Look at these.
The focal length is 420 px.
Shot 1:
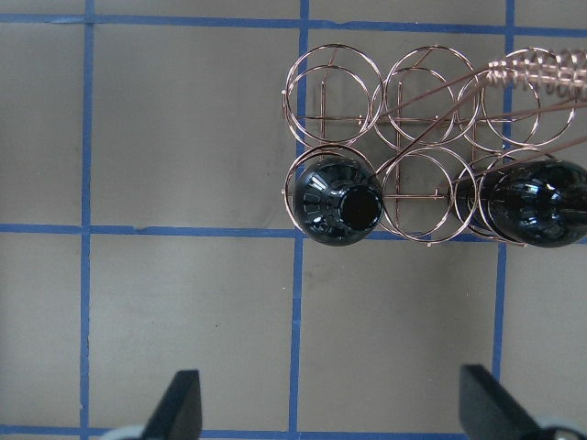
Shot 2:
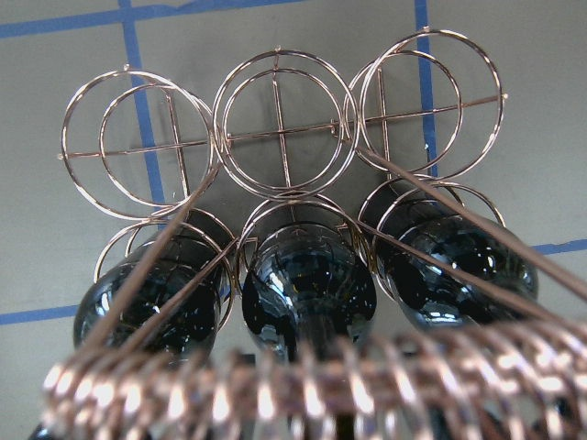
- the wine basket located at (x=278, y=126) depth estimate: 356mm.
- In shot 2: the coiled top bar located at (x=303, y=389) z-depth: 121mm.
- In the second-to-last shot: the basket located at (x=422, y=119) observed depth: 485mm.
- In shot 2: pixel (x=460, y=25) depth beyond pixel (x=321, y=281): 165mm.
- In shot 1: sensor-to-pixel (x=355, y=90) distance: 484mm.
